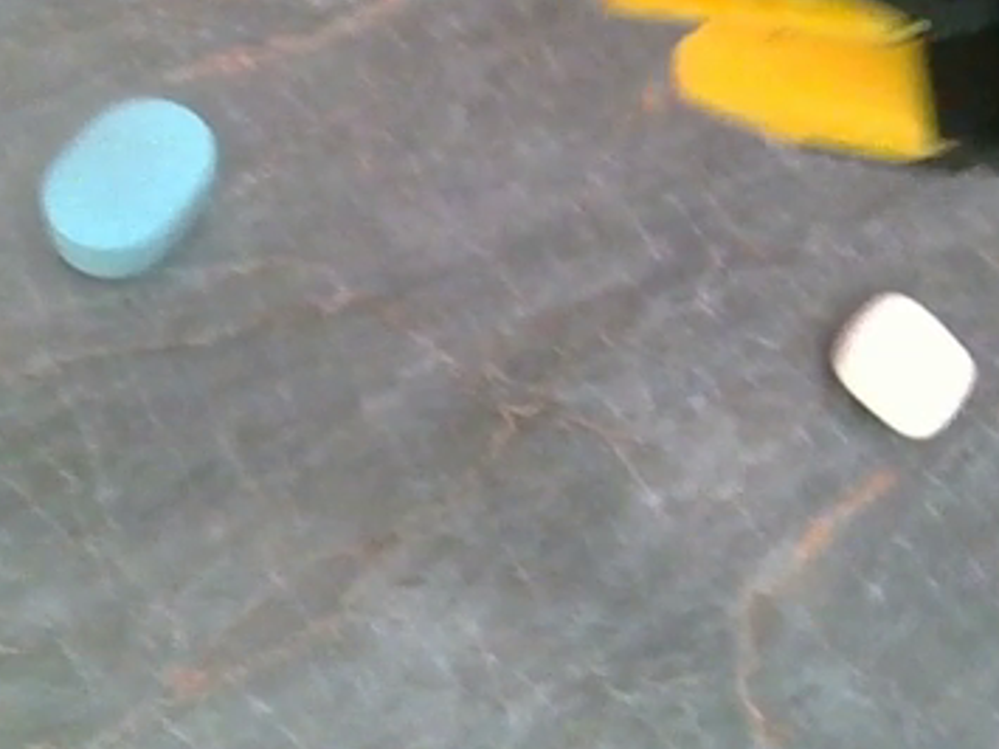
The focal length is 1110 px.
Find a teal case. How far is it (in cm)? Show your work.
Pixel: (130, 184)
Endpoints: (61, 254), (199, 117)
Size in pixels = sqrt((199 - 61)^2 + (254 - 117)^2) = 194 px
Real size ≈ 6.1 cm
Distance = focal length * real size / size in pixels = 1110 * 6.1 / 194 = 34.9 cm
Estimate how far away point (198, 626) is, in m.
0.302
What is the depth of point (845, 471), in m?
0.378
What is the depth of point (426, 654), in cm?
31.3
